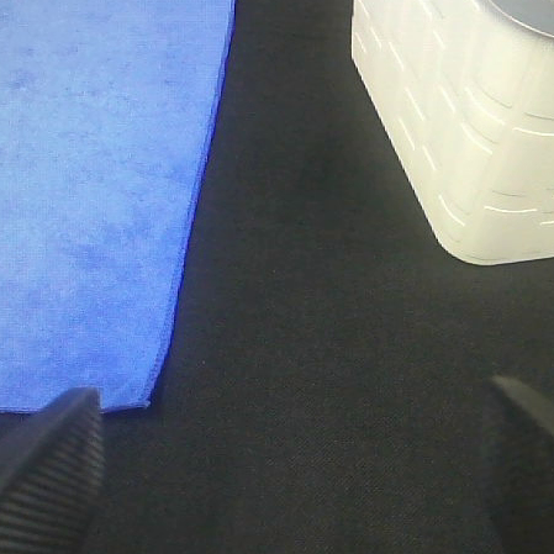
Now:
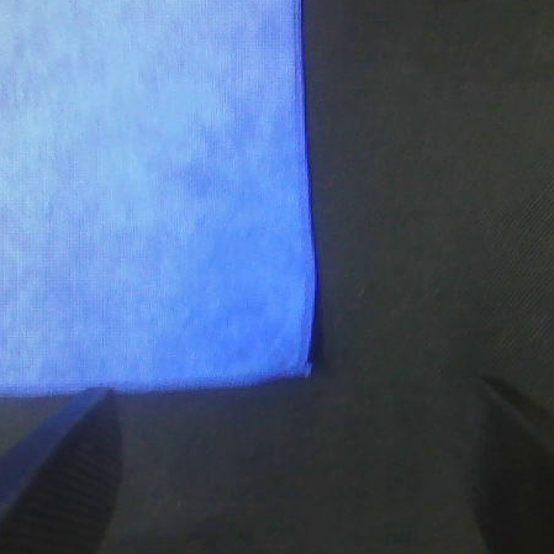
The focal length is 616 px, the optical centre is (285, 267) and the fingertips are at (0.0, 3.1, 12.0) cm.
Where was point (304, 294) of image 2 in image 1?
[157, 354]
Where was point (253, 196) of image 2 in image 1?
[134, 278]
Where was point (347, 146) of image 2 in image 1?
[216, 260]
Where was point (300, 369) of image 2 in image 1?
[140, 404]
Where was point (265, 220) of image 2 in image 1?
[138, 298]
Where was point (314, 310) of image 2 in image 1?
[161, 366]
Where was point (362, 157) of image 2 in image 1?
[226, 270]
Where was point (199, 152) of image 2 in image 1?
[97, 238]
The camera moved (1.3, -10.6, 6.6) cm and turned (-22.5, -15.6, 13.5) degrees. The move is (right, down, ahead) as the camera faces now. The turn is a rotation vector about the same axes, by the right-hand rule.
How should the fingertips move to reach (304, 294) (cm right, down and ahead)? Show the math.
Match in image 1: (157, 354)
Lens distortion: small
Corrected for the turn = (157, 354) rotated by (22.5, 15.6, -13.5) degrees = (321, 117)
Shift in y = 117 - 294 = -177 px
Pixels from centre = 117 - 267 = -150 px
Depth = (focal length * move down - pixels from centre * move ahead) / shift = (616 * (-10.6) - (-150) * 6.6) / (-177) = (-6529.6 - (-990)) / (-177) = -5539.6 / (-177) = 31.3 cm
Right of the camera = (x - centre x) * depth / focal length = (304 - 285) * 31.3 / 616 = 1.0 cm
Down from the camera = (y - centre y) * depth / focal length = (294 - 267) * 31.3 / 616 = 1.4 cm
From the fingertips = (right, down, depth) - fingertips = (1.0, 1.4, 31.3) - (0.0, 3.1, 12.0) = (1.0, -1.7, 19.3) cm
Between the fingers? no
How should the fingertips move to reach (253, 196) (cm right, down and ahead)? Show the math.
Match in image 1: (134, 278)
Lens distortion: small
Corrected for the turn = (134, 278) rotated by (22.5, 15.6, -13.5) degrees = (278, 46)
Shift in y = 46 - 196 = -150 px
Pixels from centre = 46 - 267 = -221 px
Depth = (focal length * move down - pixels from centre * move ahead) / shift = (616 * (-10.6) - (-221) * 6.6) / (-150) = (-6529.6 - (-1458.6)) / (-150) = -5071 / (-150) = 33.8 cm
Right of the camera = (x - centre x) * depth / focal length = (253 - 285) * 33.8 / 616 = -1.8 cm
Down from the camera = (y - centre y) * depth / focal length = (196 - 267) * 33.8 / 616 = -3.9 cm
From the fingertips = (right, down, depth) - fingertips = (-1.8, -3.9, 33.8) - (0.0, 3.1, 12.0) = (-1.8, -7.0, 21.8) cm
Between the fingers? no
